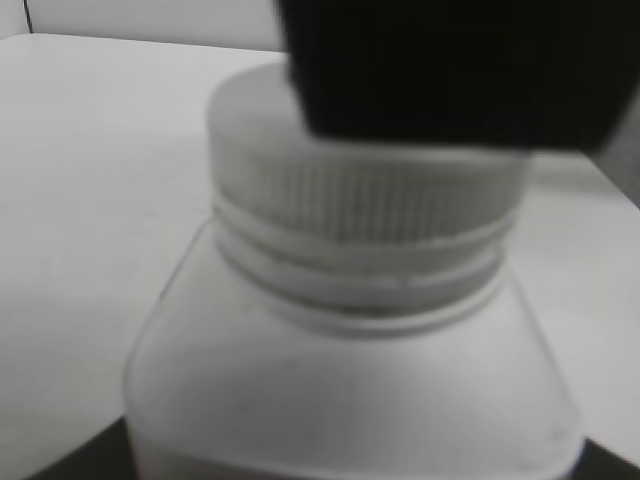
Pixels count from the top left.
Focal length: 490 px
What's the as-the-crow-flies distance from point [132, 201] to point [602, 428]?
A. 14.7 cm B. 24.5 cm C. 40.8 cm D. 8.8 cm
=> B
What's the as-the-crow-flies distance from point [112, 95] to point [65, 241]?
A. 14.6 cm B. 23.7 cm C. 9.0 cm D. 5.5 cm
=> B
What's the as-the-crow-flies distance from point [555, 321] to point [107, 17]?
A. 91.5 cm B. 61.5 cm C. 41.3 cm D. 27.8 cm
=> B
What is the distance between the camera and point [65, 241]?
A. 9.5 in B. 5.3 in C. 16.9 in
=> A
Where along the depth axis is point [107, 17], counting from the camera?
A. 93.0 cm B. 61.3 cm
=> B
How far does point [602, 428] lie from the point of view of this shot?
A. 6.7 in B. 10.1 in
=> A
